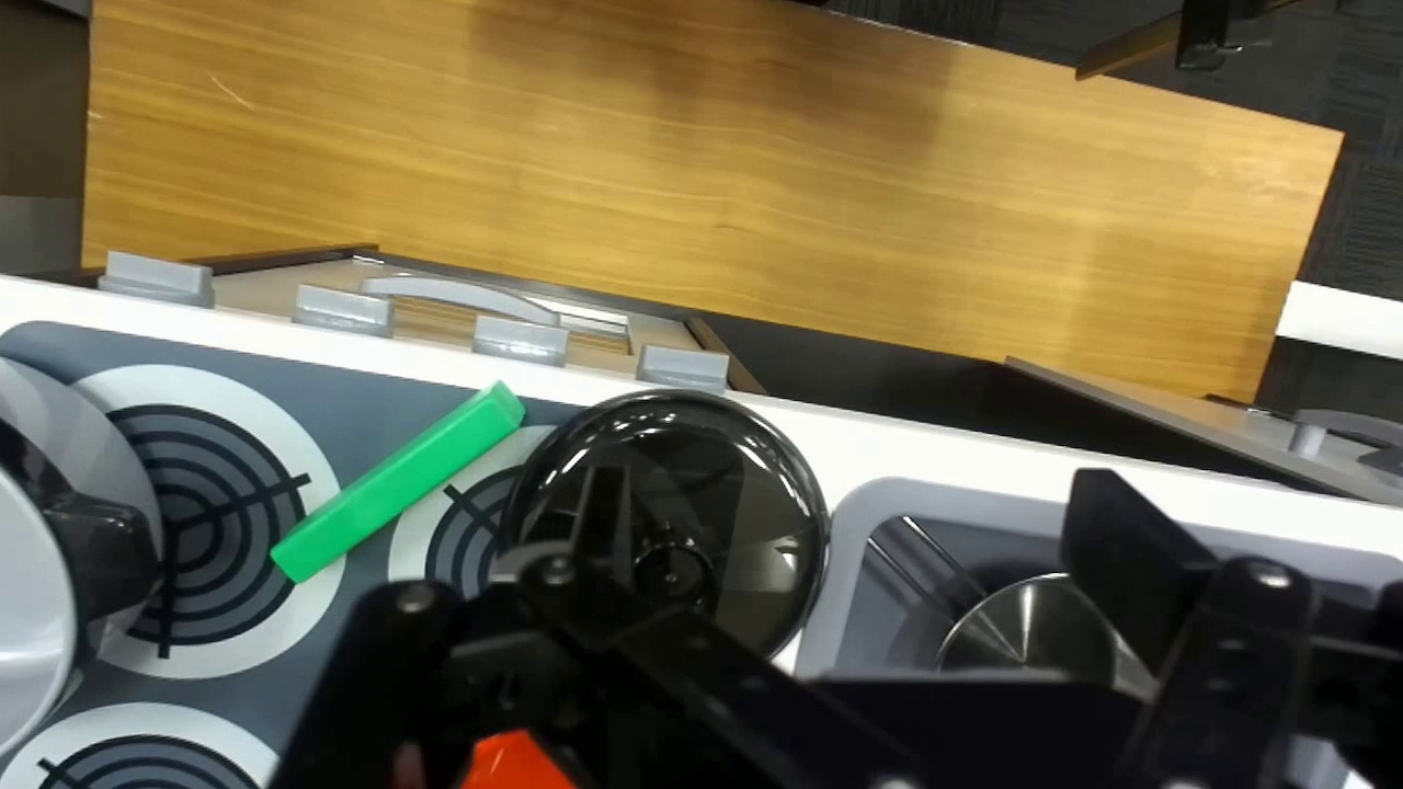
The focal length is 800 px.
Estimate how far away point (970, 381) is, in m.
0.845
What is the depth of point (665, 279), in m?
0.810
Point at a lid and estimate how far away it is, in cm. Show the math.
Position in the image: (728, 513)
Edge pixels: (541, 445), (825, 558)
Size in the image = √((825 - 541)² + (558 - 445)²) = 306 px
Physical size ≈ 11.3 cm
Depth = focal length × physical size / size in the image = 800 × 11.3 / 306 = 29.5 cm
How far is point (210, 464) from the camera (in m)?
0.285
